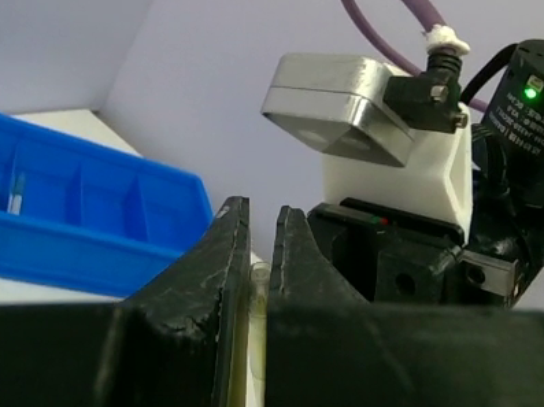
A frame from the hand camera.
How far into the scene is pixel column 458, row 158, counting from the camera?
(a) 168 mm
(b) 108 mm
(a)
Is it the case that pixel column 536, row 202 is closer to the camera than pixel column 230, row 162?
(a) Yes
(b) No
(a)
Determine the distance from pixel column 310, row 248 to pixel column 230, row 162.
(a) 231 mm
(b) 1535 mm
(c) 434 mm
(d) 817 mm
(d)
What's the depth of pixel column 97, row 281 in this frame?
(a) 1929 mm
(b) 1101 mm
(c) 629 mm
(c)
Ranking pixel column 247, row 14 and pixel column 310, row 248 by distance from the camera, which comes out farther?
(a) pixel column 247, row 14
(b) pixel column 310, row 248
(a)
